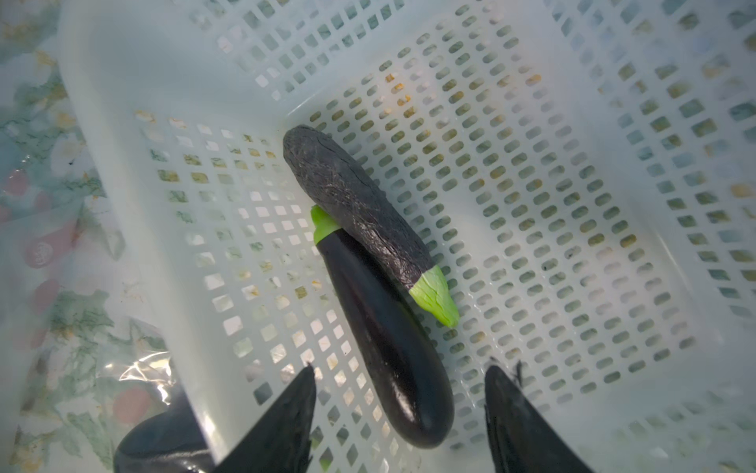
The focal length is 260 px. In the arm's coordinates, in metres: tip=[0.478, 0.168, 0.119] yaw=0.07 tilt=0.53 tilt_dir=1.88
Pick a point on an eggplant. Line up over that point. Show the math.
Eggplant: pixel (403, 363)
Where the gripper would land: (409, 325)
Gap right in the image ≈ -0.003 m
Gap up in the image ≈ -0.019 m
Image right, in the arm's axes = (cos(yaw), sin(yaw)) = (cos(0.07), sin(0.07)) = (0.998, 0.070)
Image up, in the arm's axes = (-sin(yaw), cos(yaw)) = (-0.070, 0.998)
Move = gap right · image right + gap up · image up = -0.003 · (0.998, 0.070) + (-0.019) · (-0.070, 0.998) = (-0.002, -0.019) m
New position = tip + move = (0.478, 0.168) + (-0.002, -0.019) = (0.476, 0.149) m
Distance to move = √((-0.002)² + (-0.019)²) = 0.019 m
Lined up to begin with (within 0.02 m)? 0.019 < 0.02, so yes
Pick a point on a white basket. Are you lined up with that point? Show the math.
White basket: pixel (552, 132)
Where the gripper would land: (409, 325)
Gap right in the image ≈ 0.095 m
Gap up in the image ≈ 0.120 m
Image right, in the arm's axes = (cos(yaw), sin(yaw)) = (cos(0.07), sin(0.07)) = (0.998, 0.070)
Image up, in the arm's axes = (-sin(yaw), cos(yaw)) = (-0.070, 0.998)
Move = gap right · image right + gap up · image up = 0.095 · (0.998, 0.070) + 0.120 · (-0.070, 0.998) = (0.086, 0.126) m
New position = tip + move = (0.478, 0.168) + (0.086, 0.126) = (0.564, 0.294) m
Distance to move = √(0.086² + 0.126²) = 0.153 m
Lined up (within 0.02 m)? 0.153 ≥ 0.02, so no
